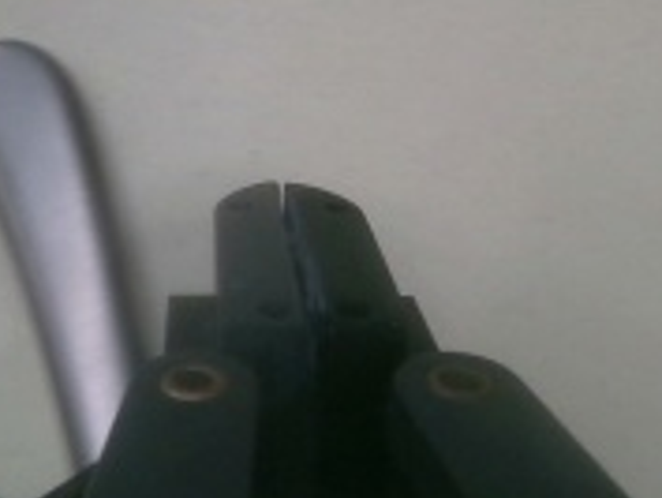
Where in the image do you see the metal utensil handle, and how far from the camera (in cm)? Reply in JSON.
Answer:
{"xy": [39, 204], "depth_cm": 11.3}

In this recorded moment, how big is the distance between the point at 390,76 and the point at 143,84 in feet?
0.128

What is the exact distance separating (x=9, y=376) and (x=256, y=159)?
4.8cm

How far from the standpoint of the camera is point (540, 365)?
0.394 feet

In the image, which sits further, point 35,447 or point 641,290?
point 641,290

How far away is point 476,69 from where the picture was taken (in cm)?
13.3

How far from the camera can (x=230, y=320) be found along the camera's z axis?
73 millimetres

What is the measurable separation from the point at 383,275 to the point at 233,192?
0.134 ft

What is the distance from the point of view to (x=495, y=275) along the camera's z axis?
0.123 meters

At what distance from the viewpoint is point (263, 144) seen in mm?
123

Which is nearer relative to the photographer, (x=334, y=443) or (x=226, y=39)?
(x=334, y=443)

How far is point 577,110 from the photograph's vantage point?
0.134m

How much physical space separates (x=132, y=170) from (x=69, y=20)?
2.9cm

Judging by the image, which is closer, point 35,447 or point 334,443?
point 334,443

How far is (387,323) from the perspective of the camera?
2.93 inches

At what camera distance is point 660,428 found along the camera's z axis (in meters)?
0.120

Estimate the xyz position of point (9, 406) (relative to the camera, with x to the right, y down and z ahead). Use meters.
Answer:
(-0.044, 0.021, 0.106)

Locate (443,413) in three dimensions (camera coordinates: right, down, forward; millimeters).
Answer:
(8, 13, 67)
